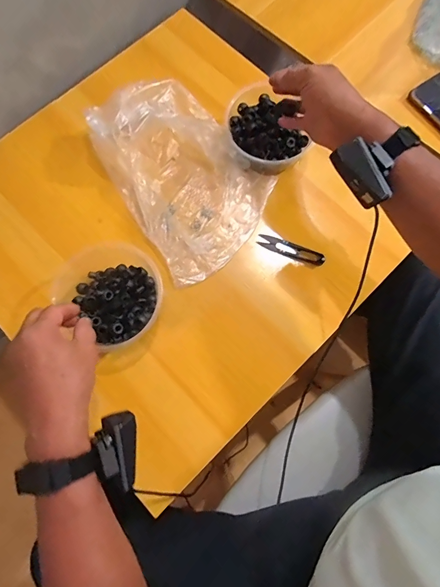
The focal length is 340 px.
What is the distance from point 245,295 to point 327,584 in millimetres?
331

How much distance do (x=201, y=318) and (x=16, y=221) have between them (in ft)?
1.077

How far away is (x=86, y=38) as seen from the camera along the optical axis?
2.019ft

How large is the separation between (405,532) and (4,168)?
0.695 metres

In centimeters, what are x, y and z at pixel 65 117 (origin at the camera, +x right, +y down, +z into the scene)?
(-25.6, -29.2, 57.1)

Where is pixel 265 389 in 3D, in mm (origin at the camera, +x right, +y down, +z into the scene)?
(62, 131, 470)

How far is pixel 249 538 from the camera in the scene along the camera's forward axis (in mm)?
520

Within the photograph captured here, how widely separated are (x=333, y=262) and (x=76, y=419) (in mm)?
394

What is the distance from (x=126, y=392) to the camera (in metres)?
0.470

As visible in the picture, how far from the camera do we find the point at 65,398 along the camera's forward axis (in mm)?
323

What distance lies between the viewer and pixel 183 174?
0.552 metres

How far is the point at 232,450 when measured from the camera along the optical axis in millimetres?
893

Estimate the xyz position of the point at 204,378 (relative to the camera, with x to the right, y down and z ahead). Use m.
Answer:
(-0.022, 0.117, 0.478)

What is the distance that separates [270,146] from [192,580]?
62.9 cm

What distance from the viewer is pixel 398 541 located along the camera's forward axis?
0.294m

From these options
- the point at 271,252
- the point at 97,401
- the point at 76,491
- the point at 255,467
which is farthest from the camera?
the point at 255,467

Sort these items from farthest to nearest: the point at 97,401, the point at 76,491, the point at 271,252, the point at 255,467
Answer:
the point at 255,467 > the point at 271,252 > the point at 97,401 > the point at 76,491

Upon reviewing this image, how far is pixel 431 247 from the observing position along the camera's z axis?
0.356 metres

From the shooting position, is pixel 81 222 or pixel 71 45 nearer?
pixel 81 222

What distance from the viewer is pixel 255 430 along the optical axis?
93.4cm

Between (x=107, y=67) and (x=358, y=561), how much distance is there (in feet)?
2.489

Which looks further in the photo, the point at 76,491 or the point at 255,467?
the point at 255,467

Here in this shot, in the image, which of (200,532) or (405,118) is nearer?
(200,532)
